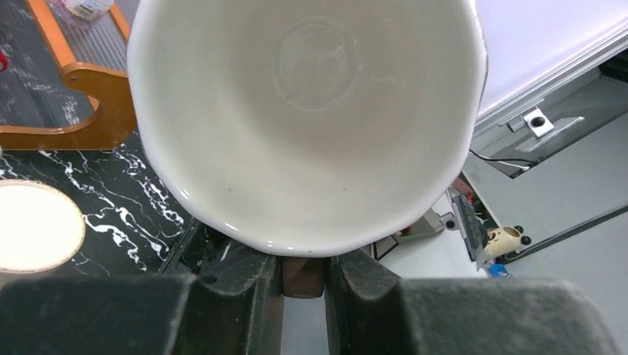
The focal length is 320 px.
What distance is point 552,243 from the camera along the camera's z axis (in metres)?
2.732

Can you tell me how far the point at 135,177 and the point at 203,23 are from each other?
1.856 feet

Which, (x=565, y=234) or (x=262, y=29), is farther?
(x=565, y=234)

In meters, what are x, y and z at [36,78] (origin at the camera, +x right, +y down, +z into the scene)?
(-0.445, -0.168, 0.518)

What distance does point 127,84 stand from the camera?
44.0 cm

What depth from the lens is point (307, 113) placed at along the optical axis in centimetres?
10.7

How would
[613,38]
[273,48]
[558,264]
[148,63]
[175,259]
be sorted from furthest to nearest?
[558,264], [613,38], [175,259], [273,48], [148,63]

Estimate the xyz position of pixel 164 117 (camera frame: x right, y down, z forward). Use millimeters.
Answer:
(-37, -16, 83)

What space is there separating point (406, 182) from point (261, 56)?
5.8 centimetres

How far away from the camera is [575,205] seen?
2790 millimetres

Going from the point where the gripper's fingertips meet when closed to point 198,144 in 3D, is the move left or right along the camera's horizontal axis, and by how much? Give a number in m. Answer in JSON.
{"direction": "left", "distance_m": 0.029}

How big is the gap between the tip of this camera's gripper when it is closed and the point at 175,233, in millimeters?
493

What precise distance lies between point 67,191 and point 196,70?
495mm

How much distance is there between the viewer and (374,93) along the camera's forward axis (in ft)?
0.327

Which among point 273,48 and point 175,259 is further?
point 175,259

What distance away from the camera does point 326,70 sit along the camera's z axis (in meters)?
0.103

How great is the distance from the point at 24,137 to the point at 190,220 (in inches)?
11.16

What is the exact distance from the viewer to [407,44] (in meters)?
0.087

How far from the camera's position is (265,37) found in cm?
9.7

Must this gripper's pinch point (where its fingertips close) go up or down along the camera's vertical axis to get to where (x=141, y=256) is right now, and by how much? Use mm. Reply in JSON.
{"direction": "down", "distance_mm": 101}

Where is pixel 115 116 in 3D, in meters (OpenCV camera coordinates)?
(-0.295, -0.098, 0.486)

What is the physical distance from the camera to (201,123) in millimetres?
92

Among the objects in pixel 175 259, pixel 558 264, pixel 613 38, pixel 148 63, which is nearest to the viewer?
pixel 148 63

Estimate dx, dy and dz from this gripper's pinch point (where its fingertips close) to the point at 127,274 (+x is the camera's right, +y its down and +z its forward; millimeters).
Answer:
(-262, 119, 316)

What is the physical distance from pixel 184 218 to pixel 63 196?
10.88 inches

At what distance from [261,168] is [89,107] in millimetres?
610

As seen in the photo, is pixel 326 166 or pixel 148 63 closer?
pixel 148 63
